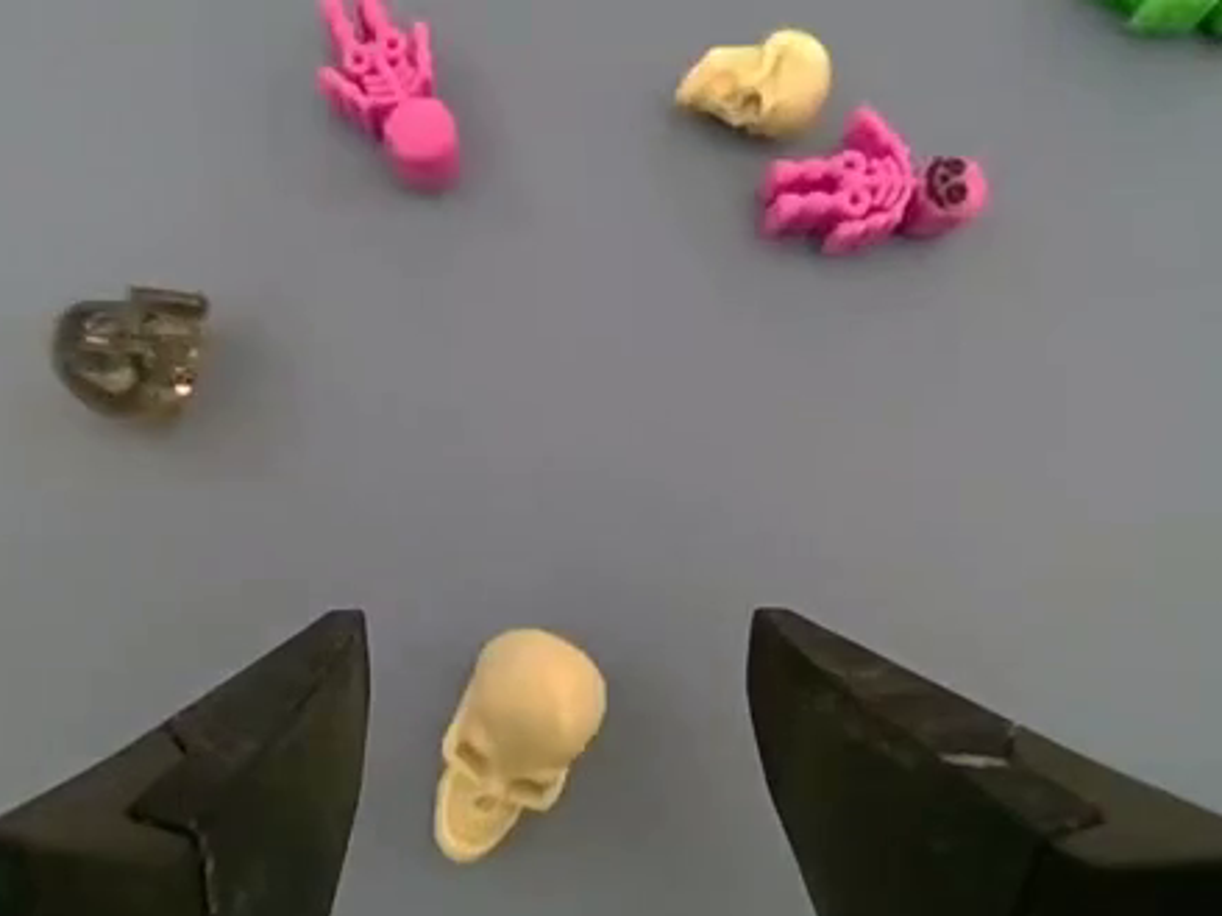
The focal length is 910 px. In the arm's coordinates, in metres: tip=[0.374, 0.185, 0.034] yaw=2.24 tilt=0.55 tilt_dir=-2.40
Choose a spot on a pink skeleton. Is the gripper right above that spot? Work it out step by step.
Pink skeleton: at (850, 196)
Going straight down, the gripper lands at: (563, 653)
Error right in the picture ~ 0.047 m
Error up in the picture ~ 0.072 m
Picture right, in the arm's axes = (cos(yaw), sin(yaw)) = (cos(2.24), sin(2.24)) = (-0.620, 0.784)
Picture up, in the arm's axes = (-sin(yaw), cos(yaw)) = (-0.784, -0.620)
Move = error right * picture right + error up * picture up = 0.047 * (-0.620, 0.784) + 0.072 * (-0.784, -0.620) = (-0.086, -0.008) m
Goal = tip + move = (0.374, 0.185) + (-0.086, -0.008) = (0.288, 0.177) m
Distance to move = sqrt((-0.086)**2 + (-0.008)**2) = 0.086 m
Lined up (within 0.02 m)? 0.086 >= 0.02, so no
